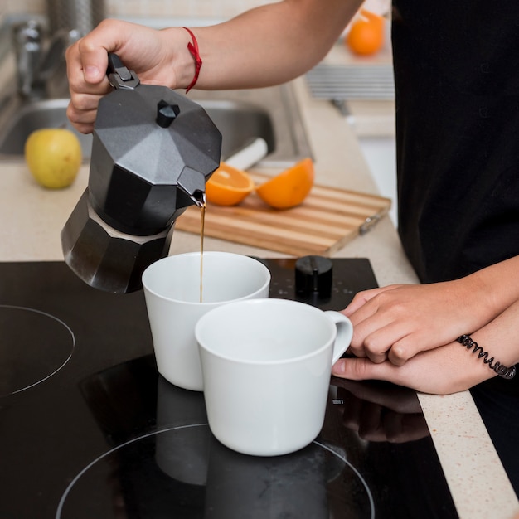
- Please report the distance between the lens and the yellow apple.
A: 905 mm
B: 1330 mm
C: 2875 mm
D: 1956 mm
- B
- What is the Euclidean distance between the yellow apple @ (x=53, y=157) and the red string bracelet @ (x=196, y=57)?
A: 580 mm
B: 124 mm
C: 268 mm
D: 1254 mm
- C
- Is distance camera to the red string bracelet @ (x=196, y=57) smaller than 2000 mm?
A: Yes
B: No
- A
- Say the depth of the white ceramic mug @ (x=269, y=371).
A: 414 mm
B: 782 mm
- B
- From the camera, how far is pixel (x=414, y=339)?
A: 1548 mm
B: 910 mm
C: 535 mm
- B
